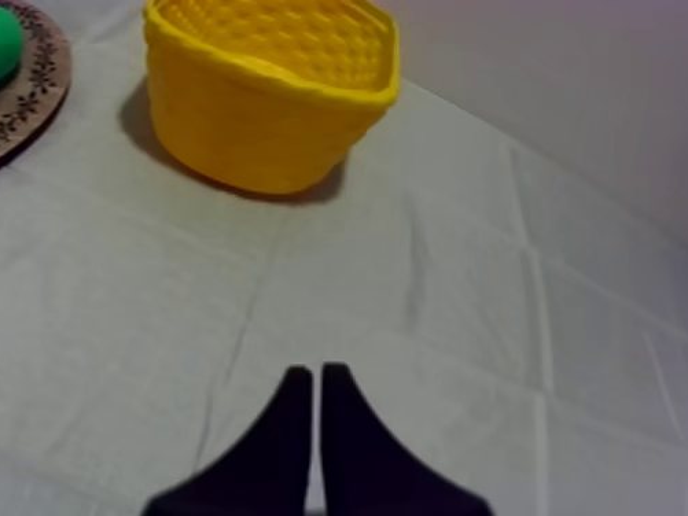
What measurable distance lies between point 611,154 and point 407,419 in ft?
1.653

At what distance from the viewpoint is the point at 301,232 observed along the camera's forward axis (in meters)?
0.381

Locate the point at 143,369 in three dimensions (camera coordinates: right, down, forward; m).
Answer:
(-0.106, 0.059, 0.265)

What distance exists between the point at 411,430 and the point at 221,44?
37.2cm

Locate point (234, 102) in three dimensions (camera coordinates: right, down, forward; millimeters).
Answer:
(-66, -94, 309)

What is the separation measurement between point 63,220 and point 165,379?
0.125 meters

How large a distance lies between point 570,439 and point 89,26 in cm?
56.6

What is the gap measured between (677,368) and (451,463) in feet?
1.102

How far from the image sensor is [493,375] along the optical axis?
36.5 cm

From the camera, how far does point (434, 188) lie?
1.597 ft

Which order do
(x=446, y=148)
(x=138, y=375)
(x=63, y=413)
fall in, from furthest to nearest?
(x=446, y=148), (x=138, y=375), (x=63, y=413)

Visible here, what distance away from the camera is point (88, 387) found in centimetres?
24.5

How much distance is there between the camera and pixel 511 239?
0.488 metres

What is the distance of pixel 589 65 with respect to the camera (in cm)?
56.2

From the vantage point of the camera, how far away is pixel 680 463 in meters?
0.386

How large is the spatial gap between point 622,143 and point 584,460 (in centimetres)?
44.5

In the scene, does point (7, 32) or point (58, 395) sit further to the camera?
point (7, 32)

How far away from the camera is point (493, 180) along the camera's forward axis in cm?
54.8

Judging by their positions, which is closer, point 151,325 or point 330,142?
point 151,325

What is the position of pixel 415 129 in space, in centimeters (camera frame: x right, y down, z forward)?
(7.5, -13.5, 54.6)

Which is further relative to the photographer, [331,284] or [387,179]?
[387,179]

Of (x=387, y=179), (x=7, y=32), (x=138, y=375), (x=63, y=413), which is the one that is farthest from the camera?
(x=387, y=179)

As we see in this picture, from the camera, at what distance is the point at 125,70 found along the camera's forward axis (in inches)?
16.65
